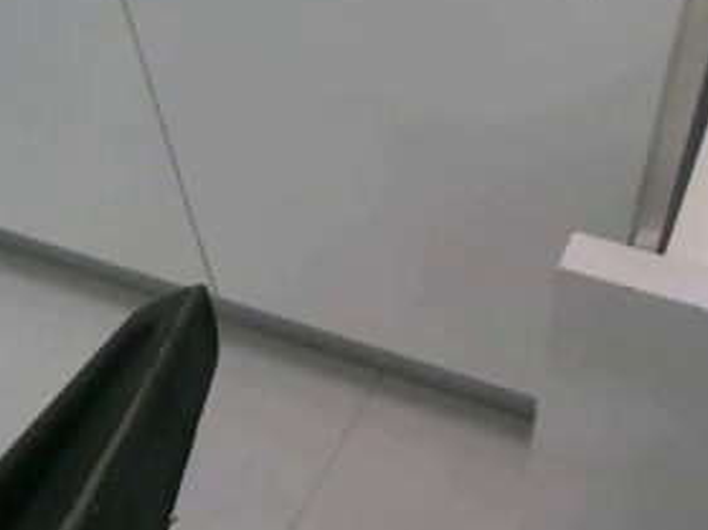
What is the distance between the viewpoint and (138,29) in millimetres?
606

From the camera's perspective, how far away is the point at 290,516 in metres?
0.760

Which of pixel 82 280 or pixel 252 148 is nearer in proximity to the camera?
pixel 252 148

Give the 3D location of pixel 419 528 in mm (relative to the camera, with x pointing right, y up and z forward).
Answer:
(59, -244, 740)

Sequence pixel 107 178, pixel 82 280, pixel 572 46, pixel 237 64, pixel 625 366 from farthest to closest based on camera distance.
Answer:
pixel 82 280
pixel 107 178
pixel 237 64
pixel 572 46
pixel 625 366

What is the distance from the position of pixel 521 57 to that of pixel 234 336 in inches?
20.97

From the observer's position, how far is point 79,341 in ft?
3.019

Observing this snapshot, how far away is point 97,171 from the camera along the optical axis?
2.421ft

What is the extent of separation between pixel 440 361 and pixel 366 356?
0.148m

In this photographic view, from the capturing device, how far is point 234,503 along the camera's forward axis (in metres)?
0.772

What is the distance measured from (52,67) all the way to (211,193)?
148 mm

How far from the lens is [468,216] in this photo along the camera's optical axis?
22.55 inches

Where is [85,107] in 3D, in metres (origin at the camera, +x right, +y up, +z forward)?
(-0.209, 0.121, 0.688)

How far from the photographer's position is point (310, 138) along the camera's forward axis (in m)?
0.594

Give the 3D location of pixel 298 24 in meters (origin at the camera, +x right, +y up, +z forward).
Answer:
(-0.034, 0.149, 0.539)

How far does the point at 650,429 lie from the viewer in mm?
289

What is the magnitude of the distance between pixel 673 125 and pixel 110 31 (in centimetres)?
39.4

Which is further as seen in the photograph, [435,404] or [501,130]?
[435,404]

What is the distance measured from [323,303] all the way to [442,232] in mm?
178

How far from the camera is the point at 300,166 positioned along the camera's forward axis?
619 mm

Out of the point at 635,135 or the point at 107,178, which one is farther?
the point at 107,178

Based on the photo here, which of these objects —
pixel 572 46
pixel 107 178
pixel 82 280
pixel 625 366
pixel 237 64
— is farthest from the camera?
pixel 82 280

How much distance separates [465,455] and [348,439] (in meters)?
0.117
